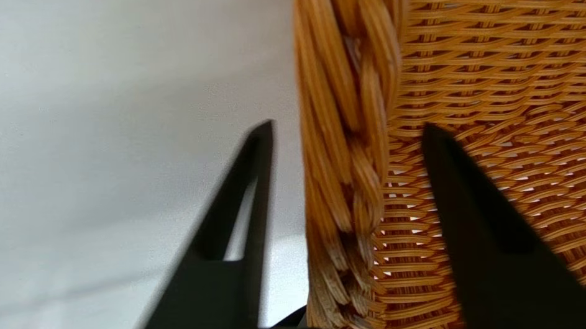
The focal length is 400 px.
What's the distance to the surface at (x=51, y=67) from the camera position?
around 129 millimeters

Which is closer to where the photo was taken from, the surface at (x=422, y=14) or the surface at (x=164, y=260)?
the surface at (x=422, y=14)

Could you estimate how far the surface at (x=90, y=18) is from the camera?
around 122 millimeters

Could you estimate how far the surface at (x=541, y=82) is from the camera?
around 183 millimeters

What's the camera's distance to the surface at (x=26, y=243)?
around 172 millimeters

